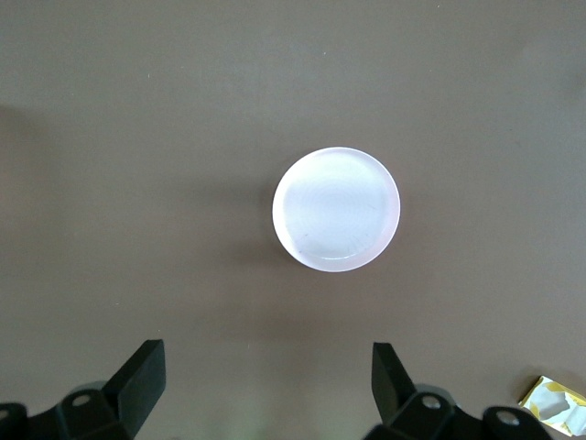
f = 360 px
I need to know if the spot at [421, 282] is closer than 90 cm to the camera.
yes
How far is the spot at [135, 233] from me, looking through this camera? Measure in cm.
53.4
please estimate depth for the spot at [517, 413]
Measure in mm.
96
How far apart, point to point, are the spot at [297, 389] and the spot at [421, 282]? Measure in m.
0.281
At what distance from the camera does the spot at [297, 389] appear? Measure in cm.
61.2
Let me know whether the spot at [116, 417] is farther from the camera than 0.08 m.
yes
